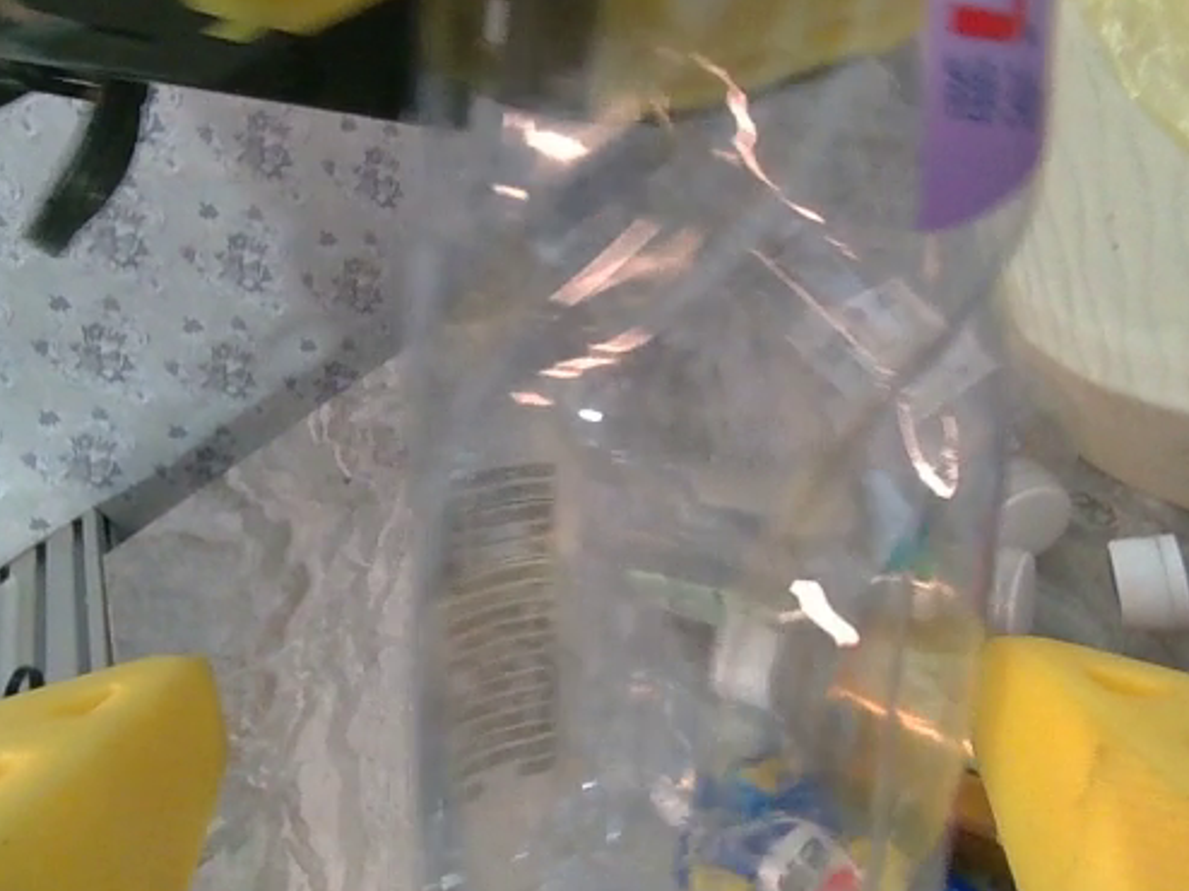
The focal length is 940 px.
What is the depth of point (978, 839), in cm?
27.2
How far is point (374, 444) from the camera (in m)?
0.61
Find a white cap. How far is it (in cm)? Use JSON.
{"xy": [1146, 564], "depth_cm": 30.5}
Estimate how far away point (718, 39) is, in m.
0.12
